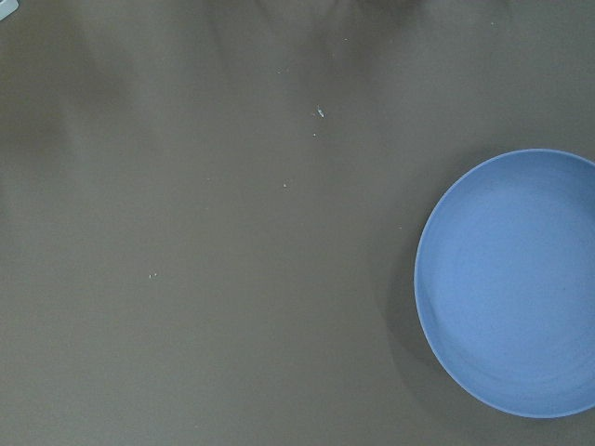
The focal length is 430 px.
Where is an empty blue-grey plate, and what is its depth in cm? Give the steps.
Position in the image: (512, 289)
Endpoints: (504, 153), (504, 412)
Size in pixels = 412 - 153 = 259 px
Physical size ≈ 21.2 cm
Distance from the camera = focal length * physical size / size in pixels = 430 * 21.2 / 259 = 35.2 cm
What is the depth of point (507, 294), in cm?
36.9
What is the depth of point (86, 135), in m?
0.361
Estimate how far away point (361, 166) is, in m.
0.379
